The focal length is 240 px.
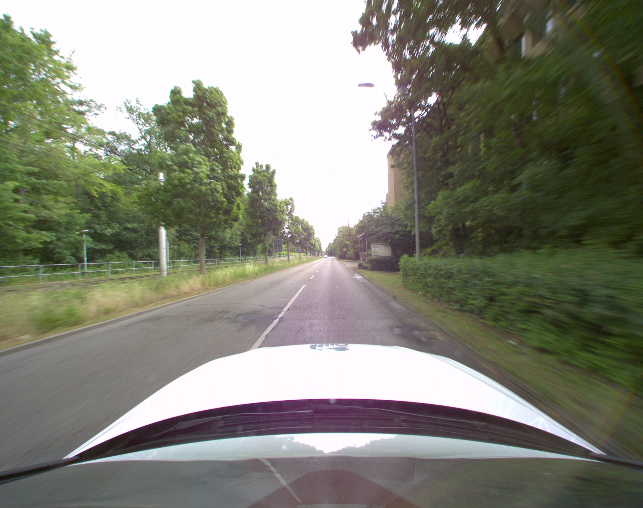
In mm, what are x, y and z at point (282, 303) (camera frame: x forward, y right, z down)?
(7848, -1426, 1630)

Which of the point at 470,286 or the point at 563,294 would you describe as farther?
the point at 470,286

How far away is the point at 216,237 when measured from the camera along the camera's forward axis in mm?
39967

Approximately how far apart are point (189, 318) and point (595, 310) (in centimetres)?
734

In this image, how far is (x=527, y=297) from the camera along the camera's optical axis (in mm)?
3441

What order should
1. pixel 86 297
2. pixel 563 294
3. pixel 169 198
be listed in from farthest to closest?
pixel 169 198, pixel 86 297, pixel 563 294

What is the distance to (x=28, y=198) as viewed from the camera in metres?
17.8

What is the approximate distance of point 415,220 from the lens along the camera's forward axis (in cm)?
945

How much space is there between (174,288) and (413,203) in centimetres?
1007

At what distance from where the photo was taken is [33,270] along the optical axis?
57.1 feet

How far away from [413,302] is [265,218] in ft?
65.1

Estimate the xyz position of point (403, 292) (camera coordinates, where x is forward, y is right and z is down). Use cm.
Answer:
(871, 279, 143)

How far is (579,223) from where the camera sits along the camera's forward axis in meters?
4.17

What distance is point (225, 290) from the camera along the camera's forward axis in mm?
11020

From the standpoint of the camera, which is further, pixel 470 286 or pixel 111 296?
pixel 111 296

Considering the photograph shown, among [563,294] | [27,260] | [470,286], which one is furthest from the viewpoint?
[27,260]

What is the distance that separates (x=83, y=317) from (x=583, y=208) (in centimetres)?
1057

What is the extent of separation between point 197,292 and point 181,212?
4.02 meters

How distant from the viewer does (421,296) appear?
7863mm

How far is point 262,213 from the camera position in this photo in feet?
78.4

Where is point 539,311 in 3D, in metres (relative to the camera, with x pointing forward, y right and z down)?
(3.30, 2.93, 0.80)

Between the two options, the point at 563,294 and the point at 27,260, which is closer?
the point at 563,294

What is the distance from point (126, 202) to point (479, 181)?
31642 mm
